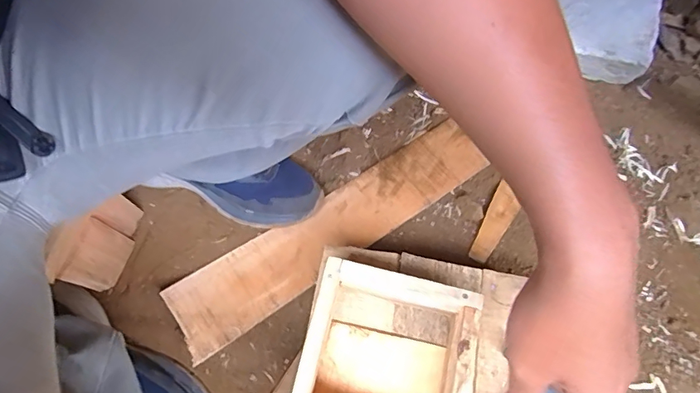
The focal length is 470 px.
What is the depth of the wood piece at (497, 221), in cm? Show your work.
Edges: (512, 190), (478, 262)
Physical size ~ 11.2 cm
Size in pixels = sqrt((512 - 478)**2 + (262 - 190)**2) = 80 px
Depth = focal length * physical size / size in pixels = 470 * 11.2 / 80 = 65.8 cm
